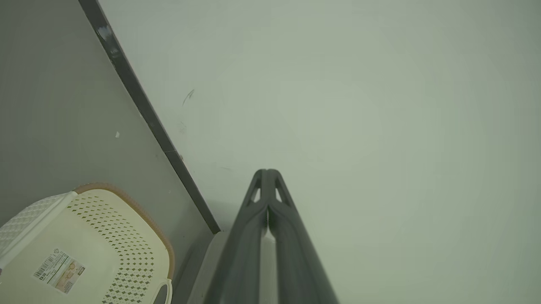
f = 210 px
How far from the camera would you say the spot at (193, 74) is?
503 millimeters

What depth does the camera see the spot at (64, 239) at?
352 millimeters

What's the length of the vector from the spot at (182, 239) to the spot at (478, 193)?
926 millimeters

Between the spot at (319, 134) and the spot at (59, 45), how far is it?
611 millimeters

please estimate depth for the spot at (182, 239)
681 millimeters

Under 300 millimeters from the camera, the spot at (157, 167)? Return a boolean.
false

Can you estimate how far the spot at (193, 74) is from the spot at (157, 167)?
307 millimeters

